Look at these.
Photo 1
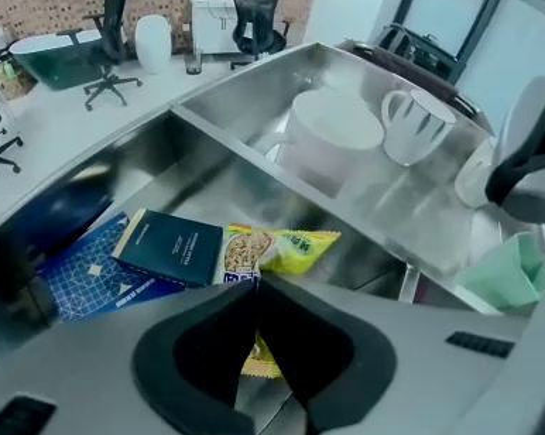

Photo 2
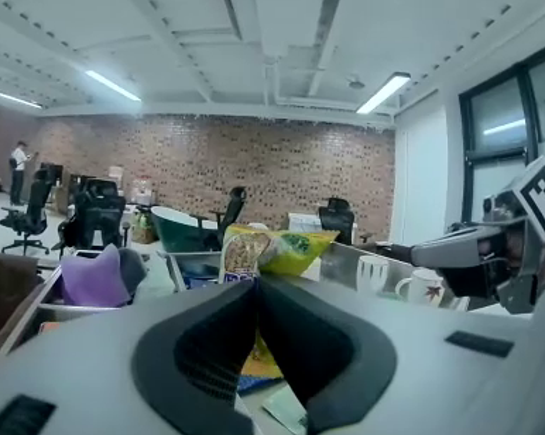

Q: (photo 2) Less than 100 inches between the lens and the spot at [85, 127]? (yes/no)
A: No
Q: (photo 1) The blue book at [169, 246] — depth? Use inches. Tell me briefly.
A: Roughly 6.3 inches.
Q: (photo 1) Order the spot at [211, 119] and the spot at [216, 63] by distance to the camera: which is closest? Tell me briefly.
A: The spot at [211, 119], by the look of it.
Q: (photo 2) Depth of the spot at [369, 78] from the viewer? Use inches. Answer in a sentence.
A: It's 100.7 inches away.
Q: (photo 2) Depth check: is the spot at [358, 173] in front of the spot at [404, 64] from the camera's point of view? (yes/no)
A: No
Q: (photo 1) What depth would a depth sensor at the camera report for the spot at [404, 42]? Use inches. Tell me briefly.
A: Close to 51.0 inches.
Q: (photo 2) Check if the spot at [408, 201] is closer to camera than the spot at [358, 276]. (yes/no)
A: No
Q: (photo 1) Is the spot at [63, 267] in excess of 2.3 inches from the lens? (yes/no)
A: Yes
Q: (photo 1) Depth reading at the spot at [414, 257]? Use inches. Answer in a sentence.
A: It's roughly 5.1 inches from the lens.
